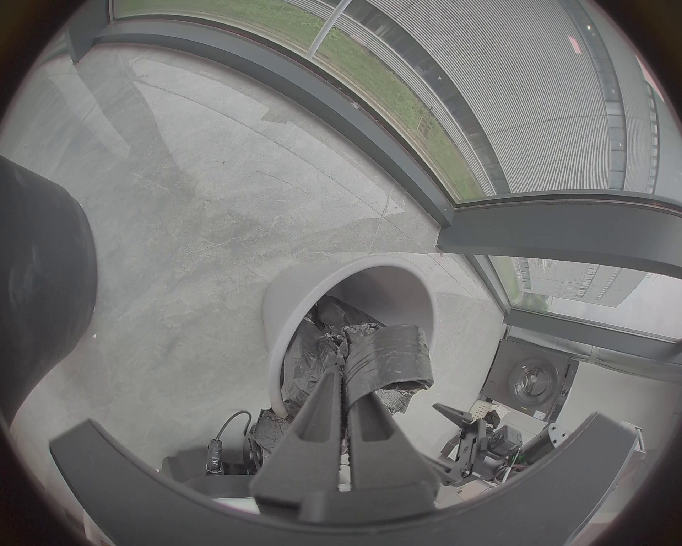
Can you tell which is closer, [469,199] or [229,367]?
[229,367]

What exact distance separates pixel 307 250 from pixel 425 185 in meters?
0.39

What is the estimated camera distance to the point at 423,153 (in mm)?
428

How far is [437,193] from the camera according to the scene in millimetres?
499

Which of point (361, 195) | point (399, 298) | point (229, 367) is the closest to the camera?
point (399, 298)

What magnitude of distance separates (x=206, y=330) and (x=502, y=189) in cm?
82.0

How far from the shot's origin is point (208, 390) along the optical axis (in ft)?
0.98

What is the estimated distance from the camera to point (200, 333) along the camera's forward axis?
28.8 centimetres

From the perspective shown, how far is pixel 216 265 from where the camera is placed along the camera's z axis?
11.57 inches

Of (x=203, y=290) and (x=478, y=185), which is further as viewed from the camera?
(x=478, y=185)

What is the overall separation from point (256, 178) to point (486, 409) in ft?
7.60

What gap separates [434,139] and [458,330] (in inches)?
31.65

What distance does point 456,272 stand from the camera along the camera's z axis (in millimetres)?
688

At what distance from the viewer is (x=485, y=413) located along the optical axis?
3.877 feet

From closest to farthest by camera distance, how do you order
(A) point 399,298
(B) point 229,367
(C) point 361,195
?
(A) point 399,298, (B) point 229,367, (C) point 361,195

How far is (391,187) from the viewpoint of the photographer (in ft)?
1.52

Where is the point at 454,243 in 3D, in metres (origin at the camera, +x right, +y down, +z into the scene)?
(0.364, -0.098, 0.529)

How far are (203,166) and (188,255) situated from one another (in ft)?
0.54

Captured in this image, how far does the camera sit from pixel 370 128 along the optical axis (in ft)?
1.18

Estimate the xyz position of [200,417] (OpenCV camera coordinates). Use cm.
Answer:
(-32.0, 32.6, 28.6)

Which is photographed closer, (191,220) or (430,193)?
(191,220)

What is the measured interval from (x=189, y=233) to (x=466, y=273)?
0.97 m

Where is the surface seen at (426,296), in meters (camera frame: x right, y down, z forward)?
(0.110, 0.029, 0.223)
